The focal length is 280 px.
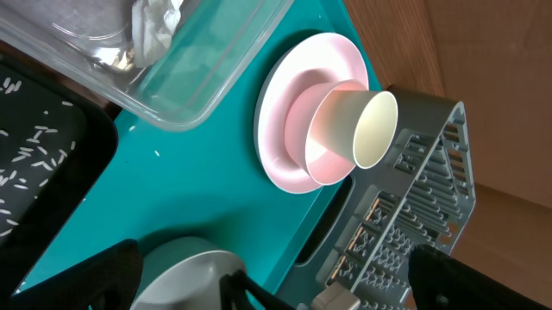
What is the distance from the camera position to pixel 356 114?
25.1 centimetres

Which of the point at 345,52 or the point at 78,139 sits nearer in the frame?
the point at 78,139

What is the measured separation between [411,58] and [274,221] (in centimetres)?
34.8

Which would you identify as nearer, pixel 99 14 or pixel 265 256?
pixel 99 14

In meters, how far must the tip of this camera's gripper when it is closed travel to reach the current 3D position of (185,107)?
0.086

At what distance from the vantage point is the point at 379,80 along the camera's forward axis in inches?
16.28

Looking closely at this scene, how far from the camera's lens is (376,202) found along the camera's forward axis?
388 millimetres

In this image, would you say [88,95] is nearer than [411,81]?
Yes

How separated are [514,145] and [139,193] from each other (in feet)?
3.061

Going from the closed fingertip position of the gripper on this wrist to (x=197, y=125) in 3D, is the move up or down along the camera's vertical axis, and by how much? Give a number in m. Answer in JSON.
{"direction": "up", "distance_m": 0.049}

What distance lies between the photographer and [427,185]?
1.890 ft

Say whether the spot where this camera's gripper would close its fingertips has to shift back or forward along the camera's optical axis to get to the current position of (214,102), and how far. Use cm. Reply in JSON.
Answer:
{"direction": "forward", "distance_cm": 4.3}

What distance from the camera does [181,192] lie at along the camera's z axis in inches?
10.28

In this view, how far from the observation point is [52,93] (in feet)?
0.579

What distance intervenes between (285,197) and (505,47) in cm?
50.0

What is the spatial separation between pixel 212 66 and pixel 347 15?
226mm

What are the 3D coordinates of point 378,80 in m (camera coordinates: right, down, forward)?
(0.151, -0.111, 0.413)

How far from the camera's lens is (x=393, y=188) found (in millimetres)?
380

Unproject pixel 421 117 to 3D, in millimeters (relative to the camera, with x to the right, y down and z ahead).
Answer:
(203, -53, 391)

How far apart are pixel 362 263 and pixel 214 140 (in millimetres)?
252

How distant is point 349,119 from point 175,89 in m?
0.155

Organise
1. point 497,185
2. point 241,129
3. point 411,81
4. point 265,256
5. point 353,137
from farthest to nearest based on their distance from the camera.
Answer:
1. point 497,185
2. point 411,81
3. point 265,256
4. point 241,129
5. point 353,137

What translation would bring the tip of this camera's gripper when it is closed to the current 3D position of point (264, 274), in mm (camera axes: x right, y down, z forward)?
(-16, 132, 292)

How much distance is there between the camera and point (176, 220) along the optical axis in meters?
0.268

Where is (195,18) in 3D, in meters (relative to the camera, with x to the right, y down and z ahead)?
(-0.060, -0.102, 0.207)

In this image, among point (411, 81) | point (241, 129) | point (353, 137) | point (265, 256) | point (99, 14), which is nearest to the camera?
point (99, 14)

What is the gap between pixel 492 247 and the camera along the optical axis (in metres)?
1.085
